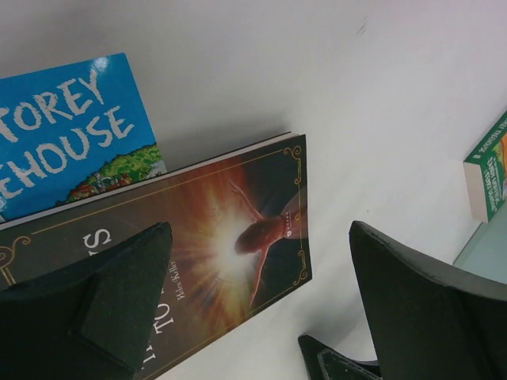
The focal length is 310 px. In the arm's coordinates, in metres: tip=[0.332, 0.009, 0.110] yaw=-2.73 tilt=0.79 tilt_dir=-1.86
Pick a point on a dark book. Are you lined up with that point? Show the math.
Dark book: pixel (233, 207)
Spot straight below the gripper: (203, 193)
Error right in the image ~ 0.022 m
Error up in the image ~ -0.015 m
Image right, in the arm's axes = (cos(yaw), sin(yaw)) = (cos(-2.73), sin(-2.73)) = (-0.916, -0.400)
Image up, in the arm's axes = (-sin(yaw), cos(yaw)) = (0.400, -0.916)
Move = error right * image right + error up * image up = 0.022 * (-0.916, -0.400) + (-0.015) * (0.400, -0.916) = (-0.026, 0.005) m
Goal = tip + move = (0.332, 0.009) + (-0.026, 0.005) = (0.306, 0.014) m
Distance to move = sqrt((-0.026)**2 + 0.005**2) = 0.026 m
Lined up (within 0.02 m)? 0.026 >= 0.02, so no
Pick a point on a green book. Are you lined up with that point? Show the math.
Green book: pixel (485, 164)
Spot straight below the gripper: (203, 193)
Error right in the image ~ 0.411 m
Error up in the image ~ -0.029 m (measured in the arm's xy plane; from this camera angle, the point appears above the landing spot)
Image right, in the arm's axes = (cos(yaw), sin(yaw)) = (cos(-2.73), sin(-2.73)) = (-0.916, -0.400)
Image up, in the arm's axes = (-sin(yaw), cos(yaw)) = (0.400, -0.916)
Move = error right * image right + error up * image up = 0.411 * (-0.916, -0.400) + (-0.029) * (0.400, -0.916) = (-0.388, -0.138) m
Goal = tip + move = (0.332, 0.009) + (-0.388, -0.138) = (-0.056, -0.129) m
Distance to move = sqrt((-0.388)**2 + (-0.138)**2) = 0.412 m
Lined up (within 0.02 m)? 0.412 >= 0.02, so no
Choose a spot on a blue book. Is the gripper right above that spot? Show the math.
Blue book: pixel (78, 138)
Spot straight below the gripper: (203, 193)
Error right in the image ~ -0.067 m
Error up in the image ~ 0.040 m
Image right, in the arm's axes = (cos(yaw), sin(yaw)) = (cos(-2.73), sin(-2.73)) = (-0.916, -0.400)
Image up, in the arm's axes = (-sin(yaw), cos(yaw)) = (0.400, -0.916)
Move = error right * image right + error up * image up = -0.067 * (-0.916, -0.400) + 0.040 * (0.400, -0.916) = (0.077, -0.010) m
Goal = tip + move = (0.332, 0.009) + (0.077, -0.010) = (0.409, -0.001) m
Distance to move = sqrt(0.077**2 + (-0.010)**2) = 0.078 m
Lined up (within 0.02 m)? 0.078 >= 0.02, so no
